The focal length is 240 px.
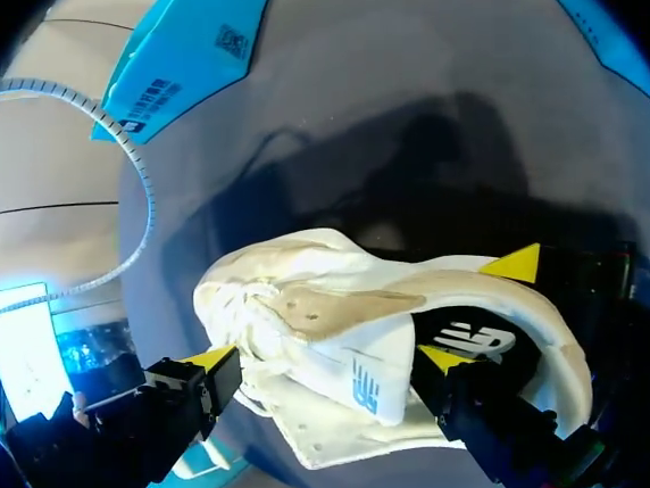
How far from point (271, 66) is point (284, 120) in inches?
3.41

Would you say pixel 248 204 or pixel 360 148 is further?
pixel 248 204

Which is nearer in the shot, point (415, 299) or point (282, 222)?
point (415, 299)

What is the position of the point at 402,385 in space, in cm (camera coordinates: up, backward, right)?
(-5.3, -7.6, 3.0)

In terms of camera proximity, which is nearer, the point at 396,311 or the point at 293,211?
the point at 396,311

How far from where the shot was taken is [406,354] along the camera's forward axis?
3.08 inches

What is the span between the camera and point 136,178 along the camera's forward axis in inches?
16.45

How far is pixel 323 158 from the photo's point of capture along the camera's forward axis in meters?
0.193

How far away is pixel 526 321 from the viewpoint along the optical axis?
6.7 cm

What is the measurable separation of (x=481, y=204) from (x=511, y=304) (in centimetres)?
9.1

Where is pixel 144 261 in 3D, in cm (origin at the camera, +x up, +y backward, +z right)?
(-3.0, -40.2, -37.9)

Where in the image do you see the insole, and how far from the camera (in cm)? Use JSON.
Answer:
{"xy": [478, 339], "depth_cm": 11.1}

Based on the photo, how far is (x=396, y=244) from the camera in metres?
0.170

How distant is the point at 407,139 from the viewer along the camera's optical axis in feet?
0.523

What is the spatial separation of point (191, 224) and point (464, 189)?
0.315 metres

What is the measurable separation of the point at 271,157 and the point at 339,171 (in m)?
0.075

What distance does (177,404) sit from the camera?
0.158ft

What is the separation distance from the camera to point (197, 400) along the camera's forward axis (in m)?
0.058
